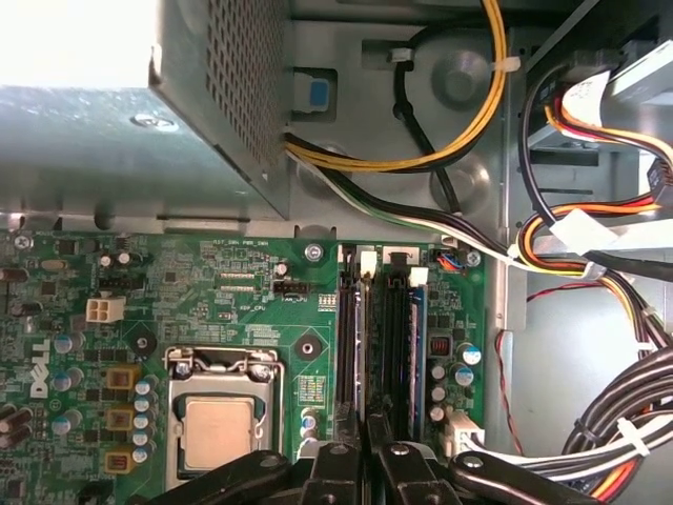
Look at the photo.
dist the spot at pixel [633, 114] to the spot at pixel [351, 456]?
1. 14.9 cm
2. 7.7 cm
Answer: 1
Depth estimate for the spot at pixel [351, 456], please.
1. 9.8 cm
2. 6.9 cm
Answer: 1
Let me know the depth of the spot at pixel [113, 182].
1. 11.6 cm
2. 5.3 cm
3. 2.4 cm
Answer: 1
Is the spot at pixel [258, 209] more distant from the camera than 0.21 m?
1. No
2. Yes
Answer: 1
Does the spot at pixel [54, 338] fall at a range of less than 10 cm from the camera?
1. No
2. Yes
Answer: 1
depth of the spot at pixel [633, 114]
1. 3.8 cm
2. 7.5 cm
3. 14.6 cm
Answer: 3
